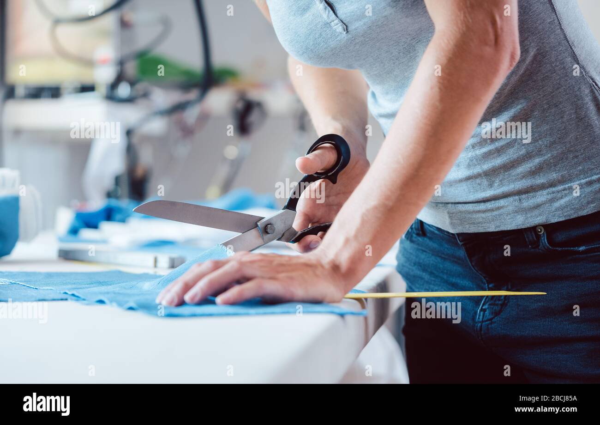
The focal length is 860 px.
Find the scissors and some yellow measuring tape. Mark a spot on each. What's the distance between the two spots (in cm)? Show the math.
Scissors: at (250, 222), depth ≈ 100.1 cm
Yellow measuring tape: at (439, 294), depth ≈ 91.0 cm
Offset across the image ≈ 21.9 cm
Depth offset = 100.1 − 91.0 = 9.1 cm
Straight-line distance = √(offset across the image² + depth offset²) = √(21.9² + 9.1²) = 23.7 cm
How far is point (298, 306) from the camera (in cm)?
81.7
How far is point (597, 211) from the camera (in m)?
0.98
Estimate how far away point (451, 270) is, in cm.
110.3
